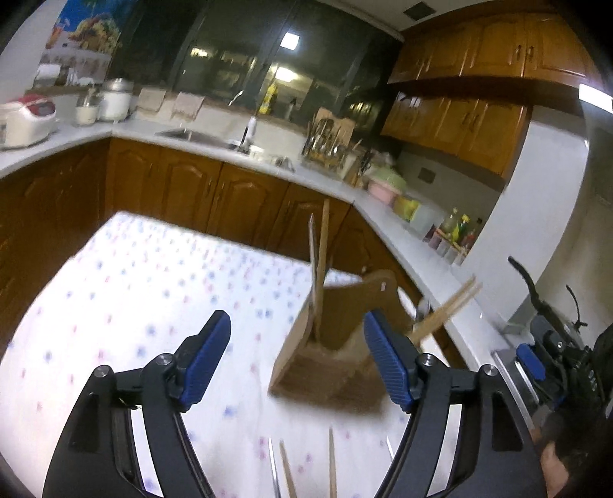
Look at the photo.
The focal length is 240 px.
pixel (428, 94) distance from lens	107 centimeters.
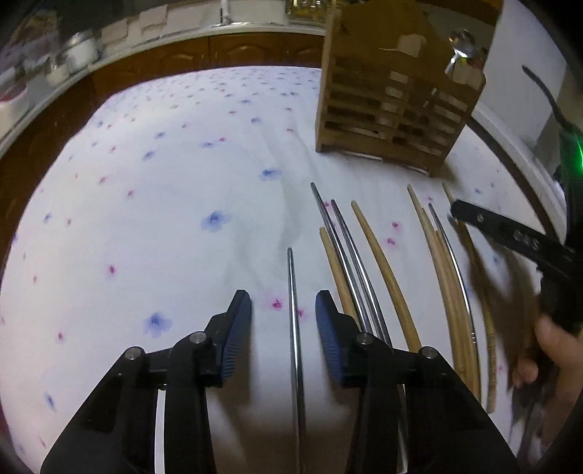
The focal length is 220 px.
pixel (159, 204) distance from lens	15 centimeters.
